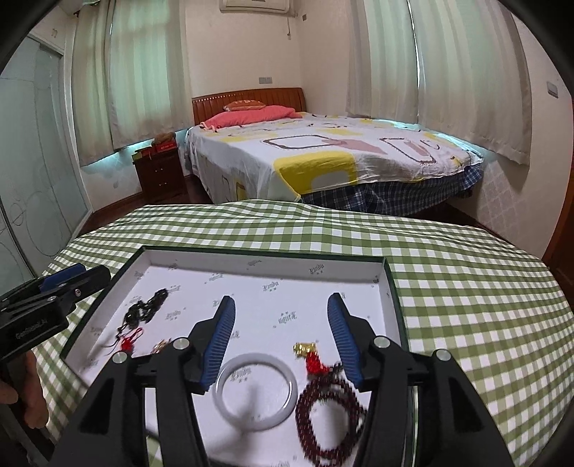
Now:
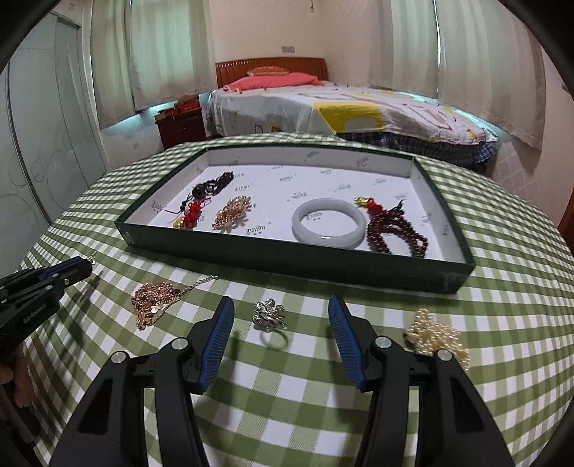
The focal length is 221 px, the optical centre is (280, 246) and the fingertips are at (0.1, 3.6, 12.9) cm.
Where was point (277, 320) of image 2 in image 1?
out of view
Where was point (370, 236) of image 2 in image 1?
[297, 415]
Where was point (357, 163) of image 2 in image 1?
[310, 271]
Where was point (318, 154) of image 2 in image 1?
[261, 263]
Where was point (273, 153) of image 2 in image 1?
[211, 260]
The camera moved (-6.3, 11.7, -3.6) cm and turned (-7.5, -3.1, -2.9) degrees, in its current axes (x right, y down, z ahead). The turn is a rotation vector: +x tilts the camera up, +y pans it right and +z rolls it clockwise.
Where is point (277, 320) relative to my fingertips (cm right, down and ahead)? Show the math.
Same point in image 1: out of view, so can't triangulate
Depth by eye ≈ 13.4 cm
Right of the camera ≈ -0.2 cm
Down from the camera ≈ 4.7 cm
Offset = (right, down, depth) - fingertips = (-0.2, 4.7, 13.4) - (0.1, 3.6, 12.9) = (-0.3, 1.1, 0.5) cm
Is that point where the fingertips would close? maybe
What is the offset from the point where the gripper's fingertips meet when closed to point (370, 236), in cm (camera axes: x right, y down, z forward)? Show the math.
Same point in image 1: (297, 415)
Lens distortion: too large to triangulate
Depth by eye ≈ 17.9 cm
Right of the camera ≈ 7.8 cm
Down from the camera ≈ -0.9 cm
Offset = (right, down, depth) - fingertips = (7.8, -0.9, 17.9) - (0.1, 3.6, 12.9) = (7.7, -4.5, 5.0) cm
Is that point where the fingertips would close? no
